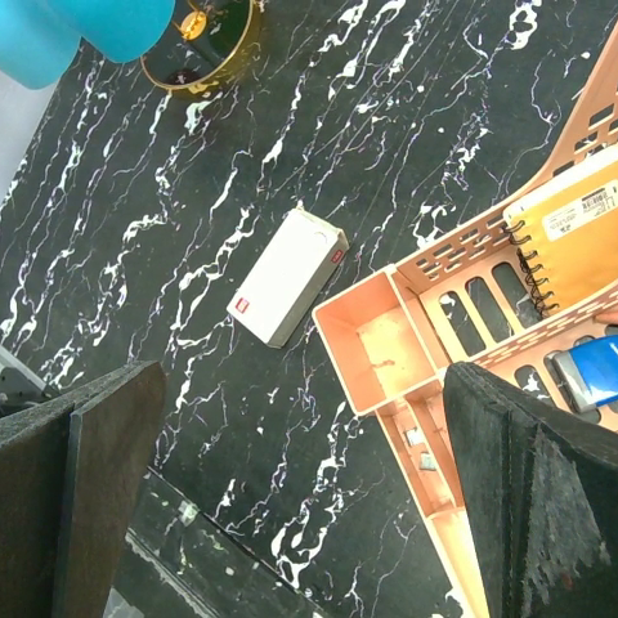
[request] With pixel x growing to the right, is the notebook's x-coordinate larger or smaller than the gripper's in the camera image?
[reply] larger
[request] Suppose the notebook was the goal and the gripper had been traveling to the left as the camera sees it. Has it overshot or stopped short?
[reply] overshot
